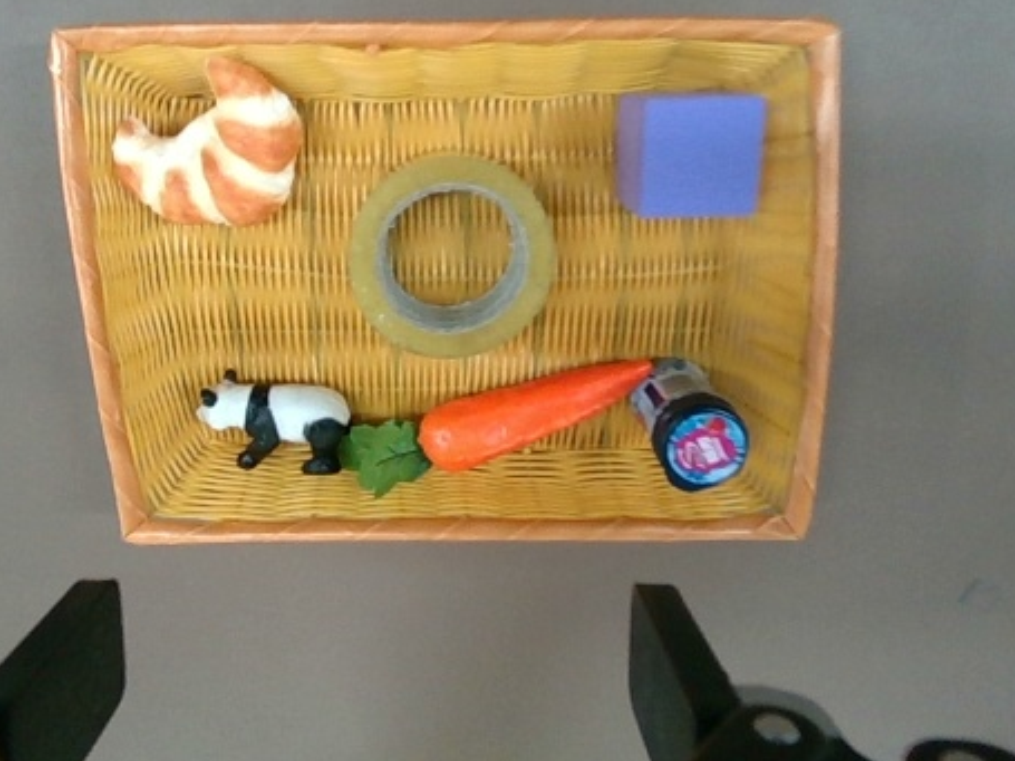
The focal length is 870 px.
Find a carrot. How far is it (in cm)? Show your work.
Position in the image: (471, 431)
Opposite edges: (423, 446), (649, 371)
Size in pixels = sqrt((649 - 423)**2 + (446 - 371)**2) = 238 px
Physical size ~ 14.1 cm
Depth = focal length * physical size / size in pixels = 870 * 14.1 / 238 = 51.5 cm
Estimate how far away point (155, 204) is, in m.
0.47
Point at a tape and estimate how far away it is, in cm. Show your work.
Position in the image: (471, 326)
Opposite edges: (349, 255), (554, 255)
Size in pixels = 554 - 349 = 205 px
Physical size ~ 11.1 cm
Depth = focal length * physical size / size in pixels = 870 * 11.1 / 205 = 47.1 cm
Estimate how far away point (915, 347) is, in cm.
53.3
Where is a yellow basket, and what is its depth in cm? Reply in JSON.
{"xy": [188, 304], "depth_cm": 52.1}
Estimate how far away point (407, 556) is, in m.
0.57
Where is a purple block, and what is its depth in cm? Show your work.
Position in the image: (688, 148)
Opposite edges: (616, 156), (761, 156)
Size in pixels = 761 - 616 = 145 px
Physical size ~ 7.4 cm
Depth = focal length * physical size / size in pixels = 870 * 7.4 / 145 = 44.4 cm
